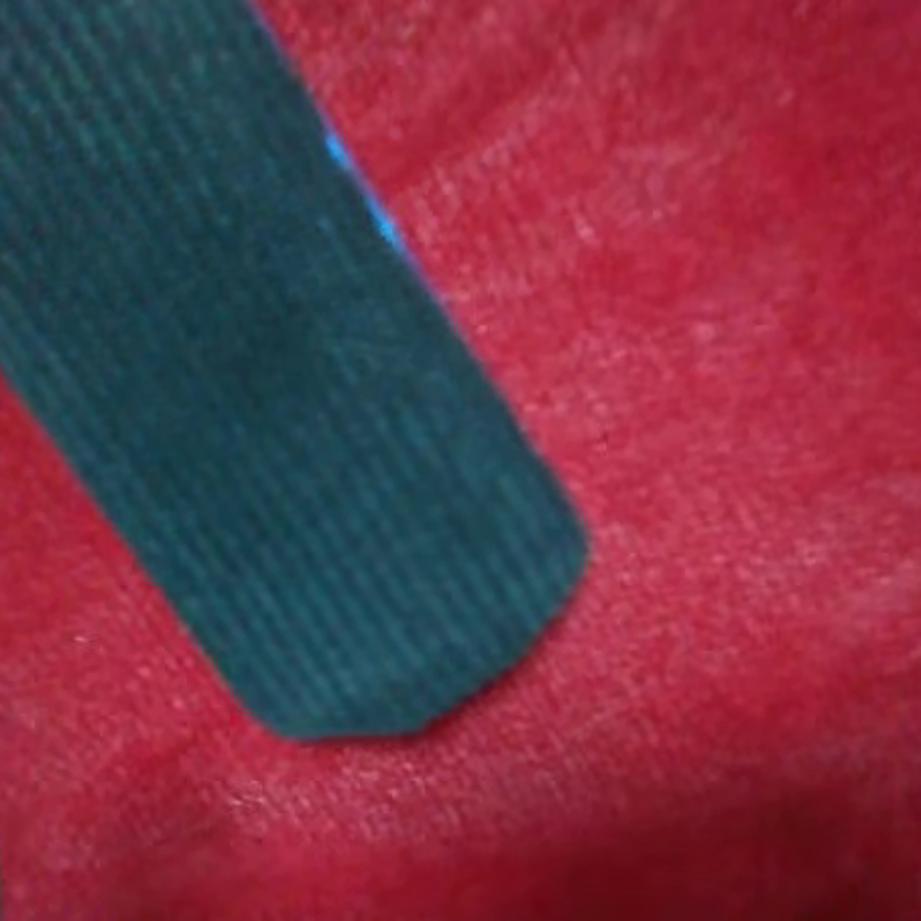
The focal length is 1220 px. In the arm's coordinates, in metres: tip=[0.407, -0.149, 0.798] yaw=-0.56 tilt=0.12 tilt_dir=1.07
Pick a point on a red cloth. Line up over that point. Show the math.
Red cloth: at (747, 244)
Spot straight below the gripper: (456, 626)
Offset right in the picture ≈ 0.043 m
Offset up in the picture ≈ 0.048 m
Picture right, in the arm's axes = (cos(yaw), sin(yaw)) = (cos(-0.56), sin(-0.56)) = (0.847, -0.531)
Picture up, in the arm's axes = (-sin(yaw), cos(yaw)) = (0.531, 0.847)
Move = offset right * picture right + offset up * picture up = 0.043 * (0.847, -0.531) + 0.048 * (0.531, 0.847) = (0.062, 0.018) m
New position = tip + move = (0.407, -0.149) + (0.062, 0.018) = (0.469, -0.131) m
Length of the move = sqrt(0.062^2 + 0.018^2) = 0.065 m
Lined up before moving (within 0.02 m)? 0.065 >= 0.02, so no
